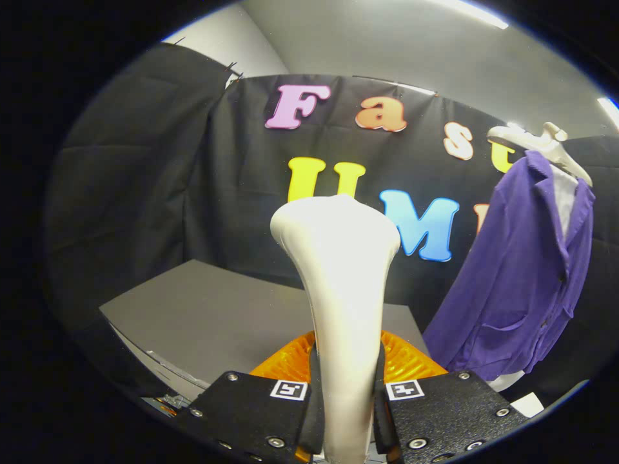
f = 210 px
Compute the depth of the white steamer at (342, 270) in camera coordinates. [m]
around 0.11 meters
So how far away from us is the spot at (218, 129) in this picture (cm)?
around 82 centimeters
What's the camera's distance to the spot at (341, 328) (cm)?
around 10 centimeters
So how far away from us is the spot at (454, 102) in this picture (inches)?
around 28 inches
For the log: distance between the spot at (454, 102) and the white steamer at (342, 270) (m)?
around 1.25 meters
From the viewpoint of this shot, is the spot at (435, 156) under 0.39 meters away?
no
